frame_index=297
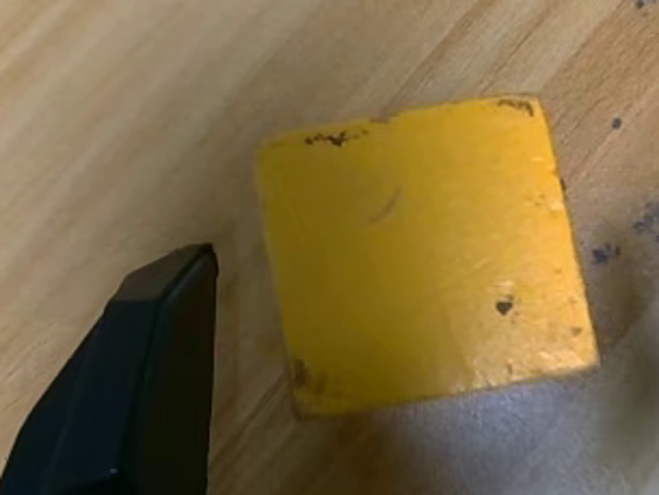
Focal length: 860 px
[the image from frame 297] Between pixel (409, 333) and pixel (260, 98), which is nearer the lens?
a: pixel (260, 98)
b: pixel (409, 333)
b
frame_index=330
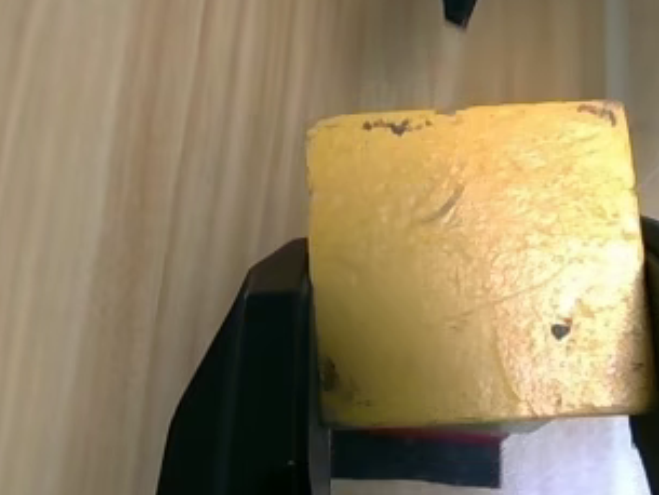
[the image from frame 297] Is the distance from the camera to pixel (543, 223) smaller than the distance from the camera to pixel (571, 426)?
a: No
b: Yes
b
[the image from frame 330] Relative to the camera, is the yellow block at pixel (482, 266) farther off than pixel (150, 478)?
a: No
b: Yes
a
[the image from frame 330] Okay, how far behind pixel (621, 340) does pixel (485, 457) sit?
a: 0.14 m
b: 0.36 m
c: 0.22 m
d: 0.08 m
a
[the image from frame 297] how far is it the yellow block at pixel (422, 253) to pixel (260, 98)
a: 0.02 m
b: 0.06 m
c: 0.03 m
b
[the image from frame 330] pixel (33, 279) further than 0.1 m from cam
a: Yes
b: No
a
